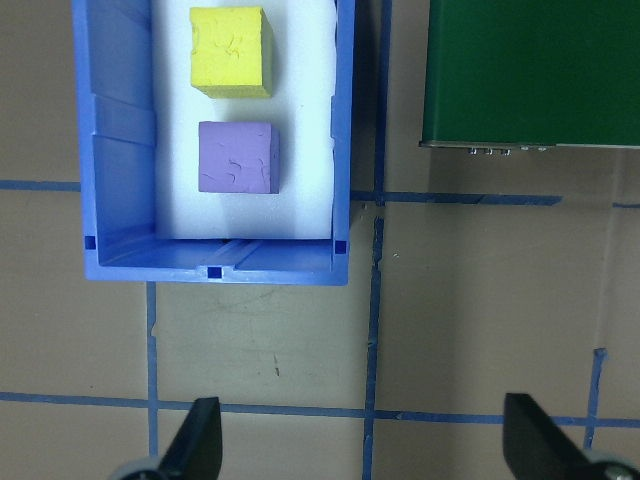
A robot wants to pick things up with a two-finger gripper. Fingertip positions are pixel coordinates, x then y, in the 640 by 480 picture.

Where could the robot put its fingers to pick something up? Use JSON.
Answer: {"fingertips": [[197, 158], [286, 160]]}

